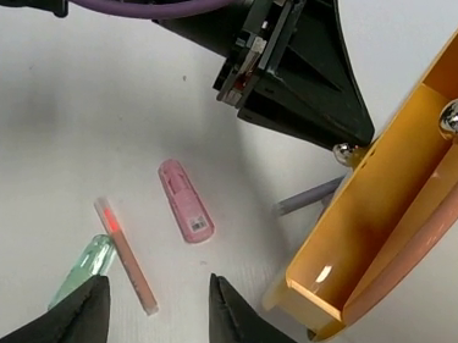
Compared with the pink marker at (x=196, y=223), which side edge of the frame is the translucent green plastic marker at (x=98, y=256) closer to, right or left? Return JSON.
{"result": "left"}

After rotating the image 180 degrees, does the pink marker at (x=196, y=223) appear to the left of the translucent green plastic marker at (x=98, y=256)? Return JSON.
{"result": "yes"}

